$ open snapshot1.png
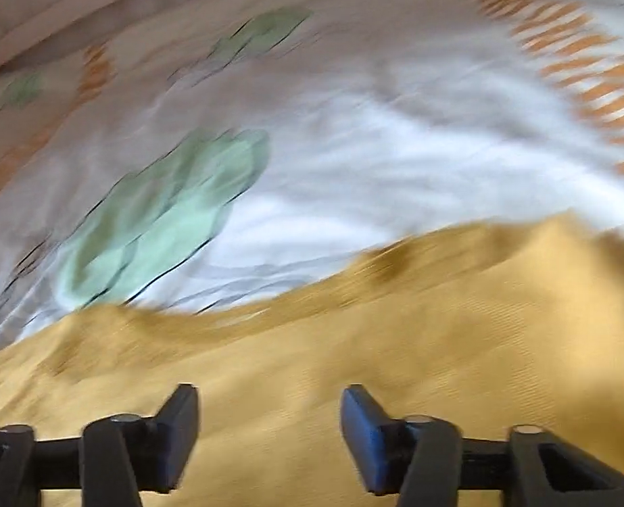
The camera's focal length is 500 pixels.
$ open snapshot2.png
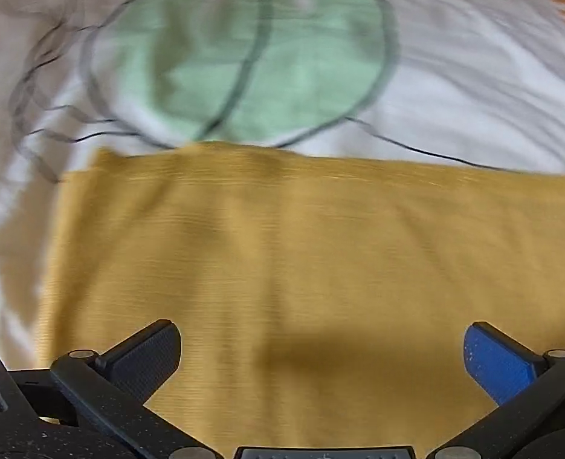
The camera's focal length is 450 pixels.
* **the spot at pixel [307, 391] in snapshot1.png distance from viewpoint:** 21.5cm
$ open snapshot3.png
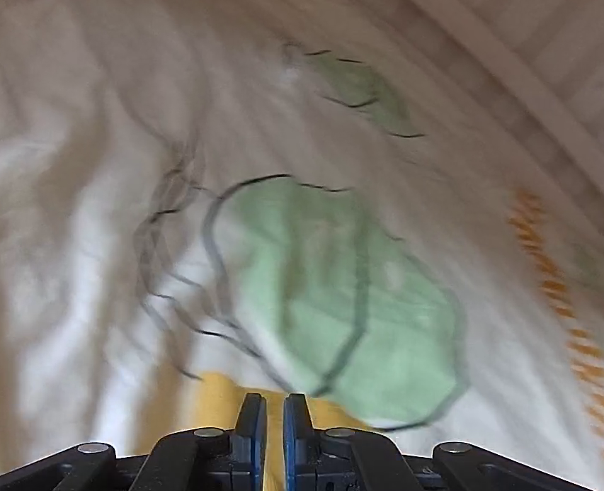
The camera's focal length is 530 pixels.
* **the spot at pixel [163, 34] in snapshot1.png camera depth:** 101.2cm
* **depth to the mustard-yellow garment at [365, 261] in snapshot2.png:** 20.3cm
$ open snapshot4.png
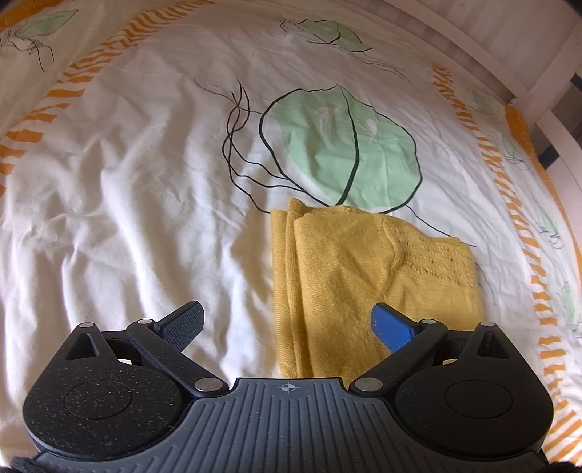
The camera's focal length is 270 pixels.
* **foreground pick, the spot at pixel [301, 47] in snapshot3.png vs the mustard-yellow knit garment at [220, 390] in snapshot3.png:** the mustard-yellow knit garment at [220, 390] in snapshot3.png
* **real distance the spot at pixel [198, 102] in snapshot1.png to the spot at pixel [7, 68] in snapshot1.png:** 88.4cm
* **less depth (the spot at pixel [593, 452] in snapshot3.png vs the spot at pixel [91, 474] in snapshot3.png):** the spot at pixel [91, 474] in snapshot3.png
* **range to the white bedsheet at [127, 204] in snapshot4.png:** 19.5cm
